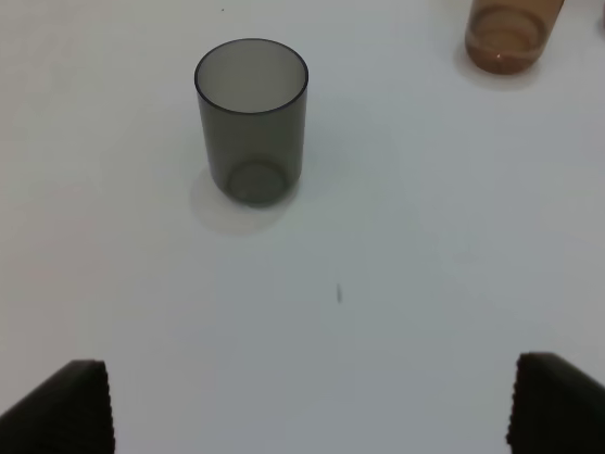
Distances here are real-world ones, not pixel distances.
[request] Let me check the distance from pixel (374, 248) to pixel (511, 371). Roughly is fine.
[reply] About 11 cm
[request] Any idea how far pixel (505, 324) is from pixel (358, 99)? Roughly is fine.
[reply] About 21 cm
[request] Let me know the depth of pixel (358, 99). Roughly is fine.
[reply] About 52 cm
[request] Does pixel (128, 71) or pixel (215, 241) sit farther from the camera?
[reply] Pixel (128, 71)
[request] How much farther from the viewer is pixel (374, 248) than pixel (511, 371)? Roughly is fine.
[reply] About 6 cm
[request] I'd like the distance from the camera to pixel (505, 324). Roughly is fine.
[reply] About 39 cm
